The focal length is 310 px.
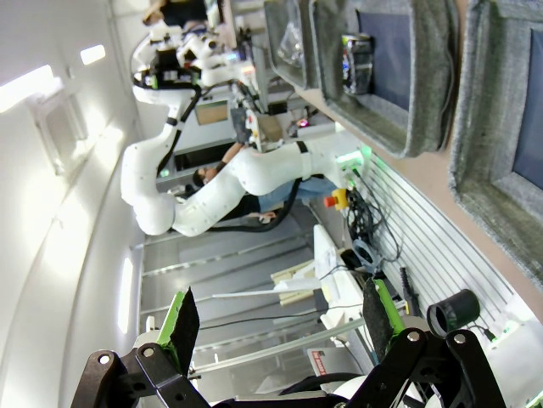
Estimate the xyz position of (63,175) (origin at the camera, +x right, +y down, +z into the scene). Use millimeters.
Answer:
(-2125, -373, 2686)

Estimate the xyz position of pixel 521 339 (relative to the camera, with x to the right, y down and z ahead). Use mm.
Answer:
(421, 213, 360)

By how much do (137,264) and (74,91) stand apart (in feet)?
8.152

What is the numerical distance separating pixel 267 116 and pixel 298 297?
197.9 centimetres

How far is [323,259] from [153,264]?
3529 mm

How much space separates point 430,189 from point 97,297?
10.240 feet

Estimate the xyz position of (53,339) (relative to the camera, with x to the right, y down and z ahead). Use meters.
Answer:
(-1.612, 0.948, 1.763)

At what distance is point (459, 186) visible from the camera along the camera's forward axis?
0.287 metres

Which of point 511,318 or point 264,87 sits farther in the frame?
point 264,87

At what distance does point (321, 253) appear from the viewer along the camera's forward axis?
1266 millimetres

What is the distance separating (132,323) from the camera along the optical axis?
122.24 inches

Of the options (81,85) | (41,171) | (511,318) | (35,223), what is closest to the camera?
(511,318)

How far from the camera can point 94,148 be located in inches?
142.04

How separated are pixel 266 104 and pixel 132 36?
4.608m

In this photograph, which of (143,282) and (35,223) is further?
(143,282)

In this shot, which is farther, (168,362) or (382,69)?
(382,69)

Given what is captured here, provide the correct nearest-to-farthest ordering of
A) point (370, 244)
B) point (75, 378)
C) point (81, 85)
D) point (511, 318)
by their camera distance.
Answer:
point (511, 318) → point (370, 244) → point (75, 378) → point (81, 85)

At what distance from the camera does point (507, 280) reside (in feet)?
1.006

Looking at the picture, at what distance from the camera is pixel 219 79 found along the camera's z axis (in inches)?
89.87

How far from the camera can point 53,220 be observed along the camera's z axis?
2.305 metres

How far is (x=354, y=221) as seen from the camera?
42.11 inches

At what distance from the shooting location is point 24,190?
76.40 inches

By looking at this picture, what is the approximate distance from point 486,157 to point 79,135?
3983mm
